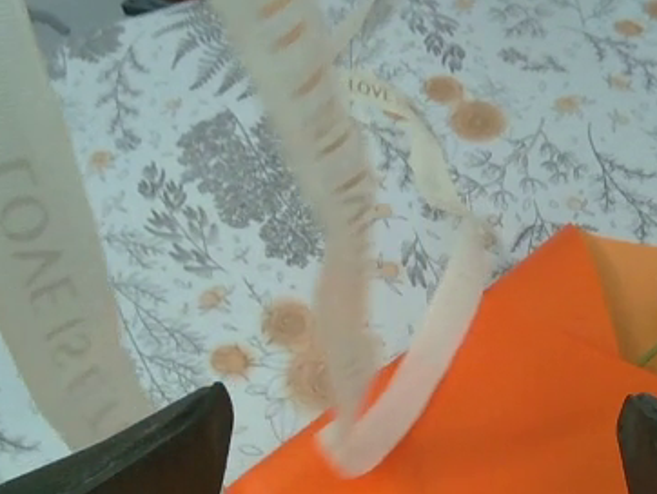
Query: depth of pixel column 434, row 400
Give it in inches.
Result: 13.1in.
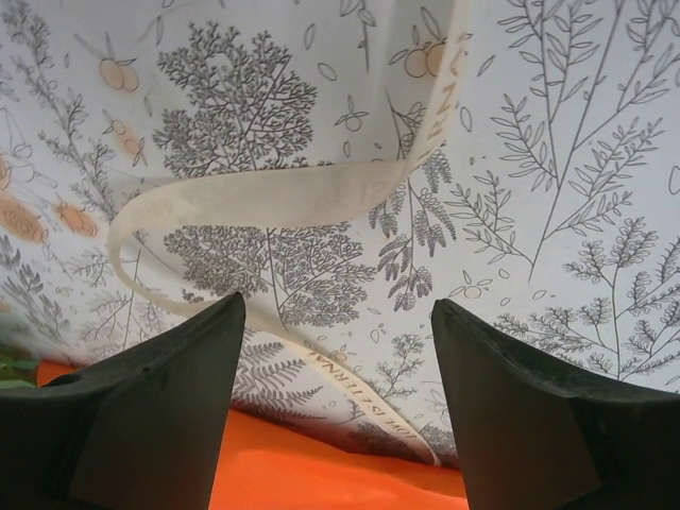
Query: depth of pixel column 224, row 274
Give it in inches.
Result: 8.7in.
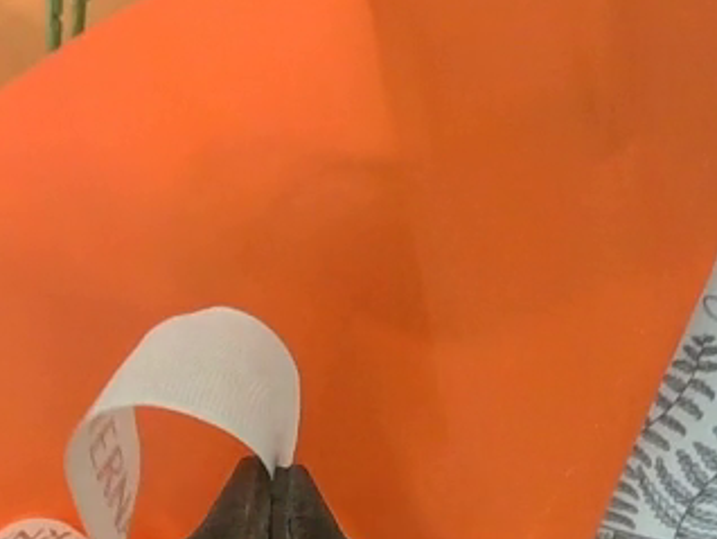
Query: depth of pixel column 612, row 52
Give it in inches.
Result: 6.8in.
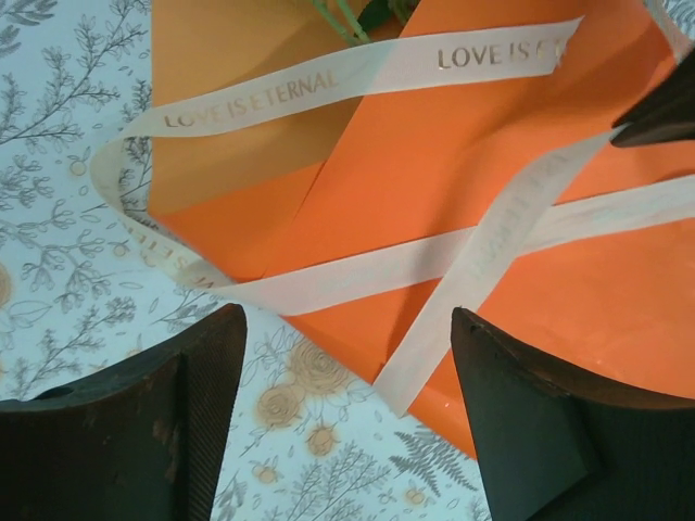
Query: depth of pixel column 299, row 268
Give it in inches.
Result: 9.3in.
